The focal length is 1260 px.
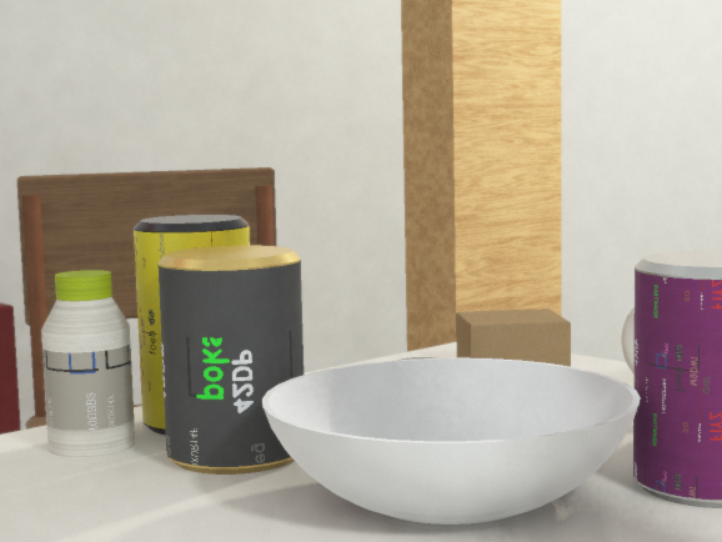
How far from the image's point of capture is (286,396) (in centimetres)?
61.3

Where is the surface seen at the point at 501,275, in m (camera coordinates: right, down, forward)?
(0.280, 0.009, 2.496)

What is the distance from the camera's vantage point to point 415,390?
663 mm

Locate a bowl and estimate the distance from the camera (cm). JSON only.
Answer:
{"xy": [451, 415], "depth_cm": 65.6}

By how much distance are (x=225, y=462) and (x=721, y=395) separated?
24.5 cm

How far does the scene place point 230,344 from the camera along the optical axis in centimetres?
62.6

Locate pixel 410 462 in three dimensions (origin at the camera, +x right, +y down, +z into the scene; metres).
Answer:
(0.020, 0.077, 0.506)

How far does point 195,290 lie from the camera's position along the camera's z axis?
0.625 meters

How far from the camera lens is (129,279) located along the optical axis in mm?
2073

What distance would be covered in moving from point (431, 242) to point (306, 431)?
6.323 feet

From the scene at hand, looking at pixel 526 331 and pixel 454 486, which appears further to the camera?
pixel 526 331

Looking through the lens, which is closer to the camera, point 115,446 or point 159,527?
point 159,527

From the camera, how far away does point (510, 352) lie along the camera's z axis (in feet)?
2.706

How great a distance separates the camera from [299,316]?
0.652 metres

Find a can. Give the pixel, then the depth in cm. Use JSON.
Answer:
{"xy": [703, 377], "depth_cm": 55.6}

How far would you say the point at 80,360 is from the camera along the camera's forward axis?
67.0 centimetres

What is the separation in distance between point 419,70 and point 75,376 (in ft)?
5.989

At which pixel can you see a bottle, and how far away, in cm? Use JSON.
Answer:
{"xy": [88, 369], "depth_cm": 67.1}

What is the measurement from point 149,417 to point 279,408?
0.150m
